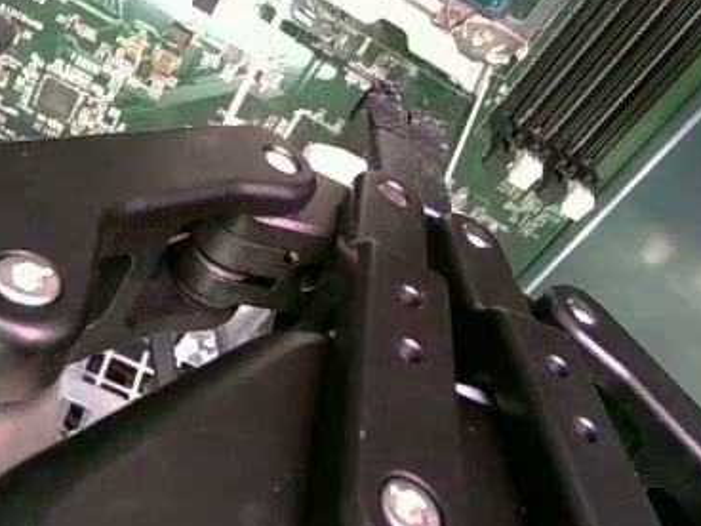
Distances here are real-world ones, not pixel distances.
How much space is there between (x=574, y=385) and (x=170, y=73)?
6.51 inches

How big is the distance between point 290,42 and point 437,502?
6.84 inches

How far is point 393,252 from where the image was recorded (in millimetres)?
103

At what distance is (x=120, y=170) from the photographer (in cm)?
9.1

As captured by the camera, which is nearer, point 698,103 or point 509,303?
point 509,303

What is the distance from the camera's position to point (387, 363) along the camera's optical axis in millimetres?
80

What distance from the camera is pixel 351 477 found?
0.212 ft

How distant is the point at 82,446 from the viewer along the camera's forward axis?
63 millimetres

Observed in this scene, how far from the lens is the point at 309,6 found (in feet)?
0.69

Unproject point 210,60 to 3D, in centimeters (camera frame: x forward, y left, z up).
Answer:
(22.0, 4.2, 6.0)

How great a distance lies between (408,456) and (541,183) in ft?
0.56

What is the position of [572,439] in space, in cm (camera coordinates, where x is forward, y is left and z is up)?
(8.4, -2.4, -1.9)

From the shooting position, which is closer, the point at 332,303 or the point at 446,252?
the point at 332,303

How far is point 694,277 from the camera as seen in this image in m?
0.20

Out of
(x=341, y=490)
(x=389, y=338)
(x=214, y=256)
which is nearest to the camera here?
(x=341, y=490)

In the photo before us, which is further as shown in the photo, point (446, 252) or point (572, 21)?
point (572, 21)

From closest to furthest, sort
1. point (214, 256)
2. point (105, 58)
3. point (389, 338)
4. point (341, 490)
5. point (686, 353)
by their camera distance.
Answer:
point (341, 490), point (389, 338), point (214, 256), point (686, 353), point (105, 58)

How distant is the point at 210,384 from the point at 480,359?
0.135 ft

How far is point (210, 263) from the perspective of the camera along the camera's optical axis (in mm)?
108

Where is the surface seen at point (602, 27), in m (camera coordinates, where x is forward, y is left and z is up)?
(0.213, -0.072, 0.067)

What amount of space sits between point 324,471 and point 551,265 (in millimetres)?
201

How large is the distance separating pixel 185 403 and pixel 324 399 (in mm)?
15

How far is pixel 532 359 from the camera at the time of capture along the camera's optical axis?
9.5 centimetres
